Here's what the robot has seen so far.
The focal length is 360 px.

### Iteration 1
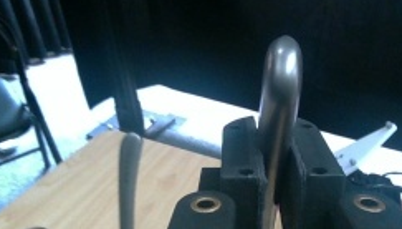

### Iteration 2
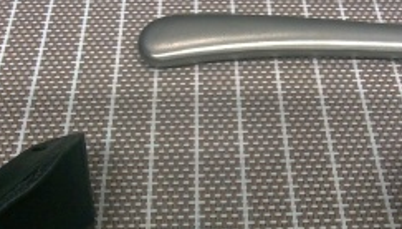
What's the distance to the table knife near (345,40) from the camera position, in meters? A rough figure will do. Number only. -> 0.1
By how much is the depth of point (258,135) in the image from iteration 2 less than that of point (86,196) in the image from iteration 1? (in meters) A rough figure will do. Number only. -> 0.4
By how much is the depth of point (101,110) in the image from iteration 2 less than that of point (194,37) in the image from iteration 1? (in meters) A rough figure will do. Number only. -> 1.4
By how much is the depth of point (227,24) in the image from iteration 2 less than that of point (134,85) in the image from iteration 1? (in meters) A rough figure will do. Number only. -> 1.5
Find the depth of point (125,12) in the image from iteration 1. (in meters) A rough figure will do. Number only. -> 1.5
